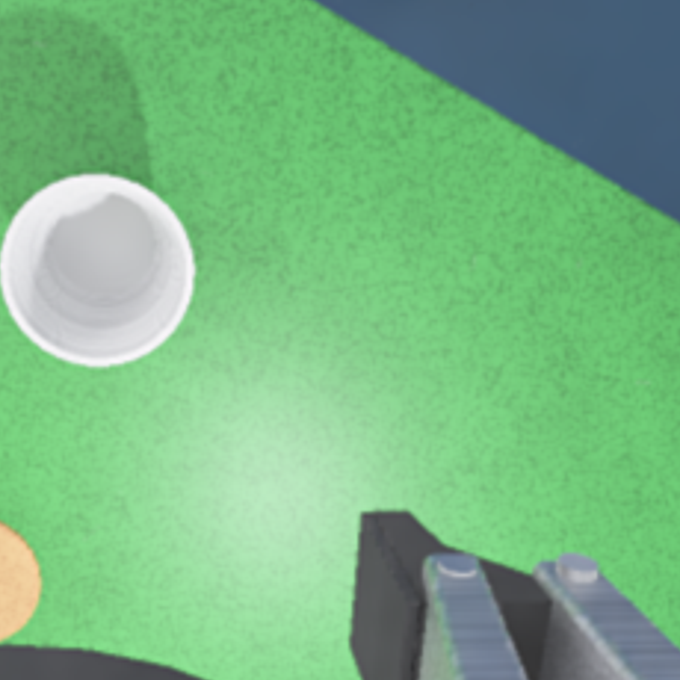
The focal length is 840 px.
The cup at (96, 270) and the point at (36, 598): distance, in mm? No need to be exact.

218 millimetres.

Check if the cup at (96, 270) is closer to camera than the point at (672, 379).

Yes.

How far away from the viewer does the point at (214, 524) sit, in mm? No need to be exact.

517 millimetres.

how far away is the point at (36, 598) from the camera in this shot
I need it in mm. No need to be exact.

502 millimetres.

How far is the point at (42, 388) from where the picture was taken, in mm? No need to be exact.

467 millimetres.

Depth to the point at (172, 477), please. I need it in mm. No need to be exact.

501 millimetres.

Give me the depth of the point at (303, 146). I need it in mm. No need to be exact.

460 millimetres.

